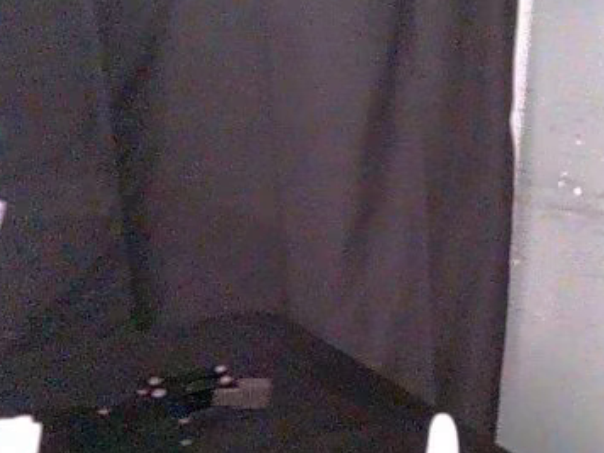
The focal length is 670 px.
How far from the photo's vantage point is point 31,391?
0.709 meters

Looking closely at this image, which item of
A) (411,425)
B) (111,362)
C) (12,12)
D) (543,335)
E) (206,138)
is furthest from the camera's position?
(543,335)

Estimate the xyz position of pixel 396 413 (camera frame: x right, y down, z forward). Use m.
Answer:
(0.090, 0.180, 0.629)

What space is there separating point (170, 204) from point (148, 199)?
27 mm

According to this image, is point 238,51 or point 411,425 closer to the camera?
point 411,425

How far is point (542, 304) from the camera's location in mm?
883

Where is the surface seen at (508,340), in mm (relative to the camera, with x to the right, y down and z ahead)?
(302, 167, 945)

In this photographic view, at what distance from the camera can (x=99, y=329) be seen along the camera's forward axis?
0.831 metres

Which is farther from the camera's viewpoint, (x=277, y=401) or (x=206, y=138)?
(x=206, y=138)

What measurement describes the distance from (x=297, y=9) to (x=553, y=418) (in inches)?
25.02

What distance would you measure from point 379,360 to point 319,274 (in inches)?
6.31

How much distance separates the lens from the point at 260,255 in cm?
89.3

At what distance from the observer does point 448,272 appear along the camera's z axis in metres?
0.918

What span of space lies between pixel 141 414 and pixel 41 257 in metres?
0.444

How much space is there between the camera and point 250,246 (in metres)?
0.885

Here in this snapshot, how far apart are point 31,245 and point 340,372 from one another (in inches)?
14.36

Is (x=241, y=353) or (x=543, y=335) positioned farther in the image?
(x=543, y=335)

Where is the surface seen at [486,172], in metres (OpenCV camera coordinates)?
(0.244, -0.072, 0.870)

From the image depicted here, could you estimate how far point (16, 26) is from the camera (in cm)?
71.4

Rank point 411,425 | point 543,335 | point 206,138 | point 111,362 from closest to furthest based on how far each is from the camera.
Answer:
point 411,425, point 111,362, point 206,138, point 543,335

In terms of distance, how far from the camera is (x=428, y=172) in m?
0.895

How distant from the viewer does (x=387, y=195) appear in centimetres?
89.9

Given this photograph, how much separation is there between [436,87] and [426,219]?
17.7cm
